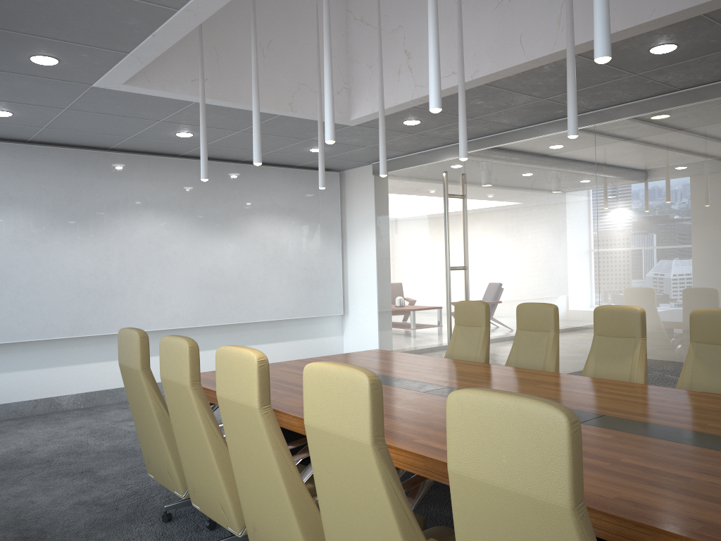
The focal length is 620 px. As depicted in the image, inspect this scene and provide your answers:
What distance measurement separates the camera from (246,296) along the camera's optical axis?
31.9 ft

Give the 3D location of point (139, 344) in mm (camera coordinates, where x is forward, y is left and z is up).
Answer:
(4092, 1447, -482)

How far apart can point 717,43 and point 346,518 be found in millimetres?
4790

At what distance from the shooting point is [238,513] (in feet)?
11.6

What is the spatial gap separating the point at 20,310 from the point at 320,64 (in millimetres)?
4774

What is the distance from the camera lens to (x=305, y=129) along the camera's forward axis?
25.4 feet

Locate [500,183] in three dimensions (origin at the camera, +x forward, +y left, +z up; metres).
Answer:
(8.28, -1.86, 1.15)

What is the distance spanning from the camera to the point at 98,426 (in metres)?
7.33

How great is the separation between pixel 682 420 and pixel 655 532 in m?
1.55

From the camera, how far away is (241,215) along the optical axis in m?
9.70

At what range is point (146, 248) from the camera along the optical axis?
877 centimetres

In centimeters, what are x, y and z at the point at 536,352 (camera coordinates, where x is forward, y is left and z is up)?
(572, -161, -75)

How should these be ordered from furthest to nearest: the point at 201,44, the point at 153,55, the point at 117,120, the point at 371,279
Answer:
1. the point at 371,279
2. the point at 117,120
3. the point at 201,44
4. the point at 153,55

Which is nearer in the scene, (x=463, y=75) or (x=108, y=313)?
(x=463, y=75)

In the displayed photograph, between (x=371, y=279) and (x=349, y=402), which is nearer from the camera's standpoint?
(x=349, y=402)

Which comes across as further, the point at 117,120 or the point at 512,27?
the point at 117,120

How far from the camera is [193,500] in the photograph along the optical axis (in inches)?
156

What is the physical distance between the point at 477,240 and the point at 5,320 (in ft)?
20.1

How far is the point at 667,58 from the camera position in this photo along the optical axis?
5.38 m

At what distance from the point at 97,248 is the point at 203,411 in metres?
5.64

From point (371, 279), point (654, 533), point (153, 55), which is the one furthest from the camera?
point (371, 279)

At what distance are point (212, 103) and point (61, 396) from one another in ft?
14.9

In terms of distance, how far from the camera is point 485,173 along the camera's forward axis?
8.47 meters
